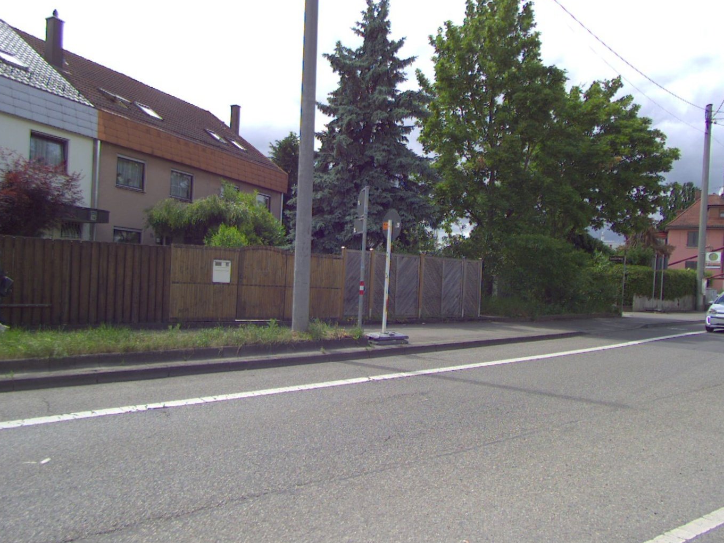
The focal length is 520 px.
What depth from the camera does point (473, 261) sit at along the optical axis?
57.1 ft

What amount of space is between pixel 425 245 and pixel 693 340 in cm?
757

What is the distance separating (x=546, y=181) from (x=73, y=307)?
1539cm

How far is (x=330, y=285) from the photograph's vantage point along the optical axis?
13.8 m

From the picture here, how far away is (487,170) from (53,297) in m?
14.8

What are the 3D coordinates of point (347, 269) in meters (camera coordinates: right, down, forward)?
(-0.43, -0.05, 14.21)

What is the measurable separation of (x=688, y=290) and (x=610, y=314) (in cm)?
1340

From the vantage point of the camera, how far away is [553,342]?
1335cm

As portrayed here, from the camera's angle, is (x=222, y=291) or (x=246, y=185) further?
(x=246, y=185)

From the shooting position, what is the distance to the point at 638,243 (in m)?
35.3

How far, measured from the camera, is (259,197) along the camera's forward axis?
92.5 ft

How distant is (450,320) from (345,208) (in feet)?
15.2

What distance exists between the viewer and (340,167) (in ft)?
55.1

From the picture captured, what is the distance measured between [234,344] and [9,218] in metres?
9.65

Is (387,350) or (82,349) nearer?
(82,349)

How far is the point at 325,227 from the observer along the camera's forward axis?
1671 cm

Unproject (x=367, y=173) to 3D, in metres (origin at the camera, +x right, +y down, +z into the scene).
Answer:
(0.13, -3.01, 16.92)

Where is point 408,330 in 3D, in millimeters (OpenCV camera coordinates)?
(1115, 1400, 12964)

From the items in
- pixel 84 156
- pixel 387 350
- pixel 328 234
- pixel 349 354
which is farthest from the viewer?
pixel 84 156

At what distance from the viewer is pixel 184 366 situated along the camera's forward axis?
7745 millimetres

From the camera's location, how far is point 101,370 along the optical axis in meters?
7.00

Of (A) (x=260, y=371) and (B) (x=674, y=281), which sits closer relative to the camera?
(A) (x=260, y=371)

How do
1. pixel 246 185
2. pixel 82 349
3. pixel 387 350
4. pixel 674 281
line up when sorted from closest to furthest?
pixel 82 349 → pixel 387 350 → pixel 246 185 → pixel 674 281
